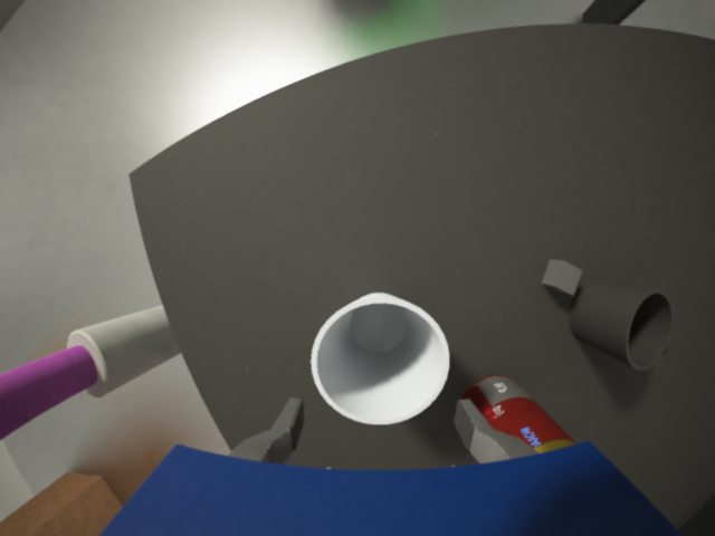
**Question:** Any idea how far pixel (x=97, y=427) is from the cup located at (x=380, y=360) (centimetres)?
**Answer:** 200.5 cm

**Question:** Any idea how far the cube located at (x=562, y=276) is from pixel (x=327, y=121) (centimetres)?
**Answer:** 24.7 cm

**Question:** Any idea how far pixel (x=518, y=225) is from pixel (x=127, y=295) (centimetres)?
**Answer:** 146.9 cm

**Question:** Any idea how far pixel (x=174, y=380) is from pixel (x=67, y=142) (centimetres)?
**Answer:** 145.6 cm

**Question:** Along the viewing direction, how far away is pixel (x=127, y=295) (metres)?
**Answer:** 1.129 m

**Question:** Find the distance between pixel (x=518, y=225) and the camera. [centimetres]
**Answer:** 25.2 cm

